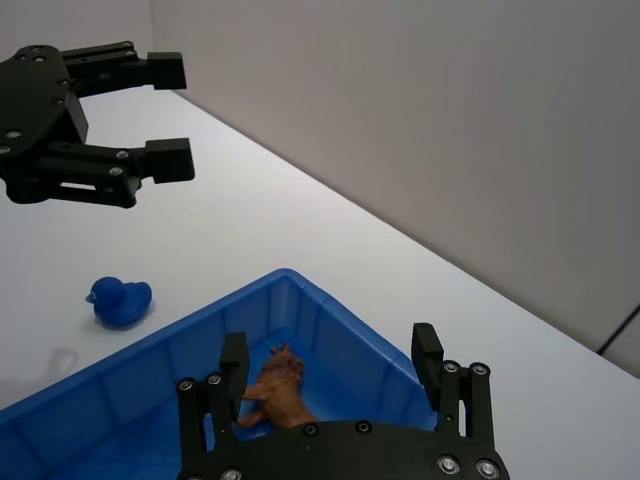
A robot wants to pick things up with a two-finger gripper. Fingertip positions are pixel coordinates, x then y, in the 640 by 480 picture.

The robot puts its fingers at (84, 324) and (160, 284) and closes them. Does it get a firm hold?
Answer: Yes

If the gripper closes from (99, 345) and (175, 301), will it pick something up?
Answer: No

